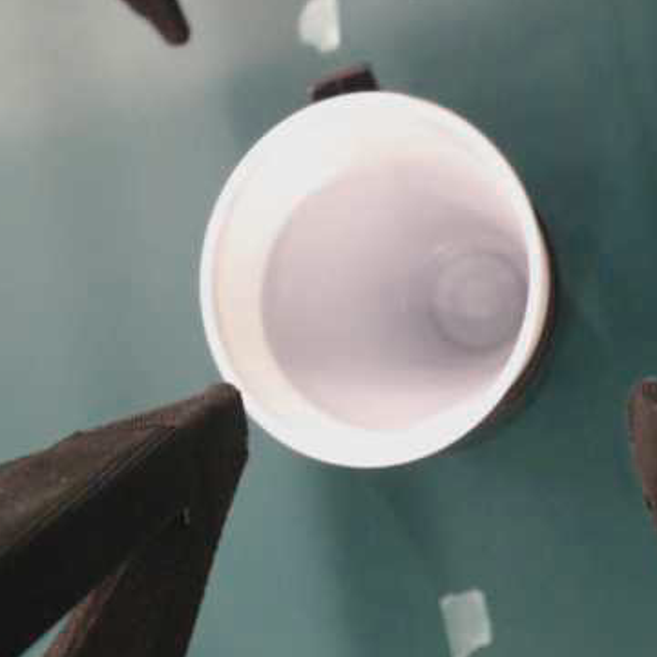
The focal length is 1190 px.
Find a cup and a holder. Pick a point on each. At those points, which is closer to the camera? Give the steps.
Cup: at (375, 280), depth: about 31.2 cm
Holder: at (537, 344), depth: about 26.0 cm
Compare the depths: 26.0 < 31.2
Answer: holder
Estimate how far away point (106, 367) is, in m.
0.350
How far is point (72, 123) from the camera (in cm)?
36.0
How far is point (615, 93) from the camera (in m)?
0.346
